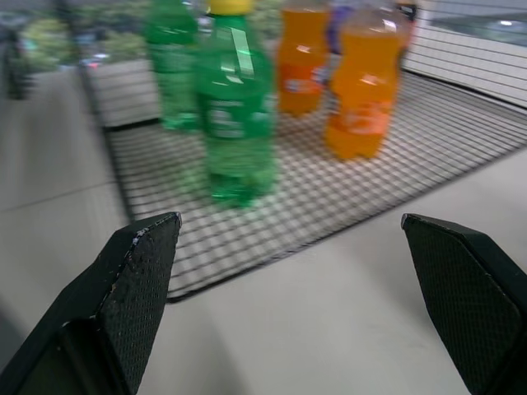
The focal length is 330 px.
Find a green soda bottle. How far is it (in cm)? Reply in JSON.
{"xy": [235, 67], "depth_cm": 20.9}
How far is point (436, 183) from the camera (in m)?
0.303
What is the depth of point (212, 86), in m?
0.214
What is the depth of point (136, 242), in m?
0.071
